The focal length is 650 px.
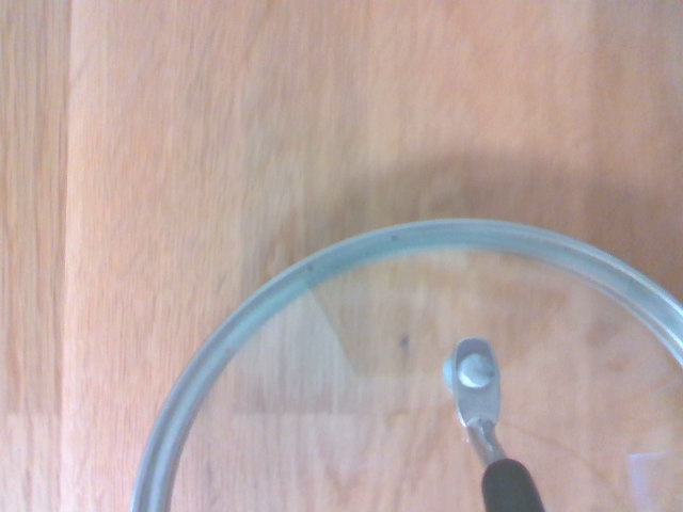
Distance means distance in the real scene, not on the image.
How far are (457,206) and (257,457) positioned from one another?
0.305ft

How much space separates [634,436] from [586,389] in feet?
0.063

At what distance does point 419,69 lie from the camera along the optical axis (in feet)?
0.624

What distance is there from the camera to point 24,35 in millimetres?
192

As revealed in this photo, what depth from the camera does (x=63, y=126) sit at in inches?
7.55

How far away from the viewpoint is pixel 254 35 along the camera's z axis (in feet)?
0.627

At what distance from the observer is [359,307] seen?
0.187 meters

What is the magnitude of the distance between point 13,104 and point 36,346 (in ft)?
0.235

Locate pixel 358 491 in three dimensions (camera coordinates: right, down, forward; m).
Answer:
(0.004, 0.069, 0.187)

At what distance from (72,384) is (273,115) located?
3.87 inches

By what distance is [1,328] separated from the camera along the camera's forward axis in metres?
0.191

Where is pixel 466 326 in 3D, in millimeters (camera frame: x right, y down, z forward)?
(36, 22, 187)

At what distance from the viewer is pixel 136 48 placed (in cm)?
19.2

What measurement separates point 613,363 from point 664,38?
9.5 centimetres

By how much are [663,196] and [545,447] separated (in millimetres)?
80

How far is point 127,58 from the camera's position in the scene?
19.2cm

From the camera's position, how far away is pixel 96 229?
0.627 ft

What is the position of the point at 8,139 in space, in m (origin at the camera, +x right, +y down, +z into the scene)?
(-0.098, -0.033, 0.192)
